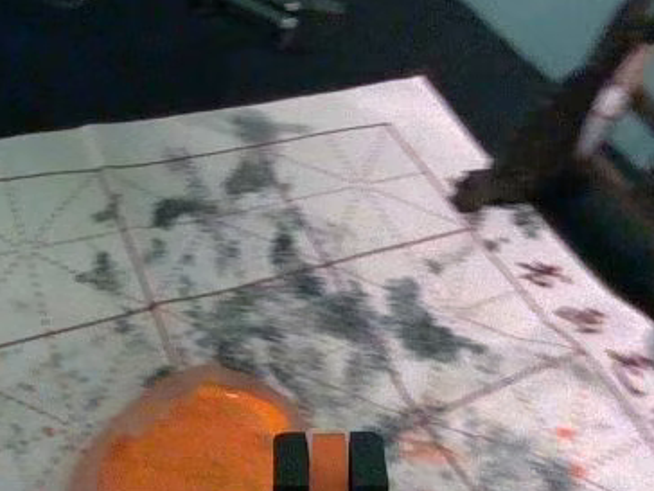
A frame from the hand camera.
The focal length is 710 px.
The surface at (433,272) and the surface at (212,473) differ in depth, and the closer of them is the surface at (212,473).
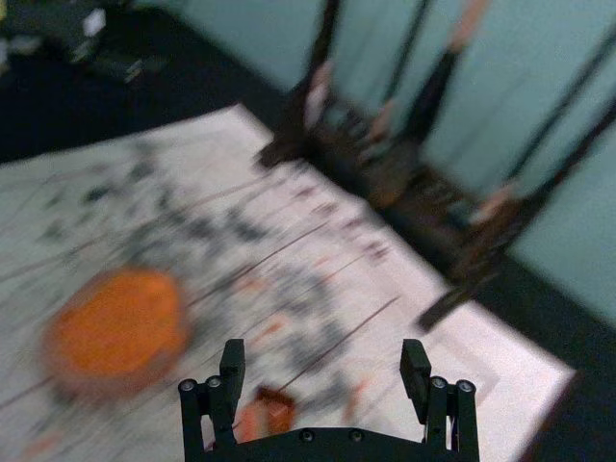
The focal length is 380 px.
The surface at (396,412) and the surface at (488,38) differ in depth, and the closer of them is the surface at (396,412).
